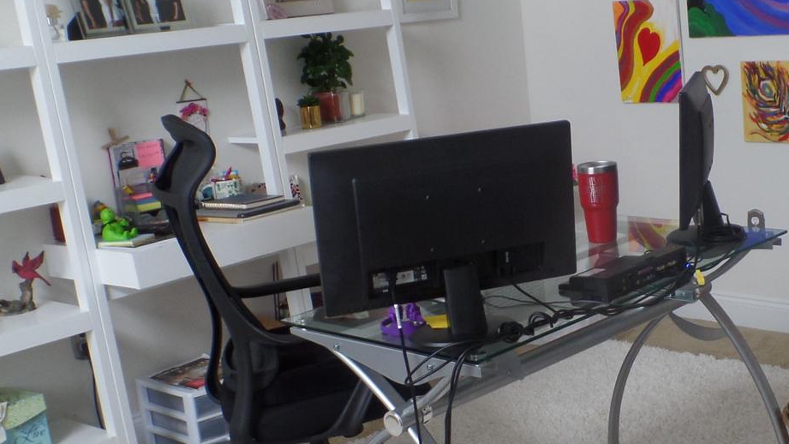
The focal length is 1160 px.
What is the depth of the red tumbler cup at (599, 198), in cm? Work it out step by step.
Opposite edges: (595, 161), (601, 245)
Real size ≈ 21.5 cm
Size in pixels = √((601 − 595)² + (245 − 161)²) = 84 px
Distance = focal length × real size ÷ size in pixels = 1160 × 21.5 ÷ 84 = 296.9 cm
